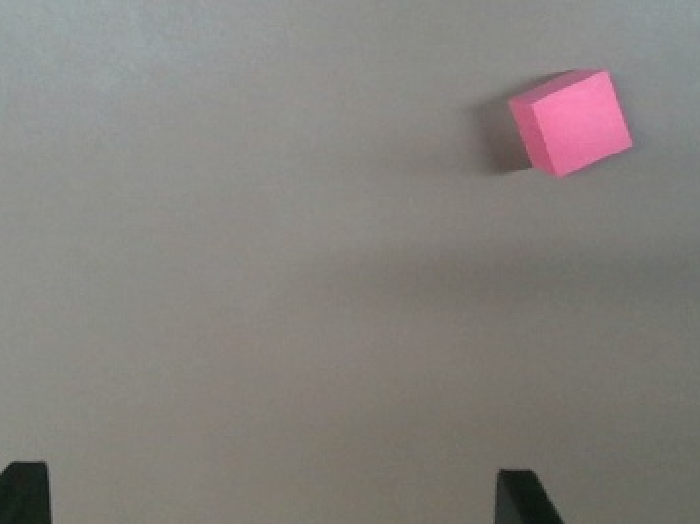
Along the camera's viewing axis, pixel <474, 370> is 0.66 metres out.
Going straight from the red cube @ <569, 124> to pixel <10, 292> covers 0.46 metres.
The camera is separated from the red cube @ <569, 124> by 0.55 metres.
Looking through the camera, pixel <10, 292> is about 0.62 metres away.
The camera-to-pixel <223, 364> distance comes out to 0.64 metres.
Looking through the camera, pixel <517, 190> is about 0.62 metres away.
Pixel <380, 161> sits 0.61 metres from the camera.
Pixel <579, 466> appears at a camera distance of 0.69 metres.
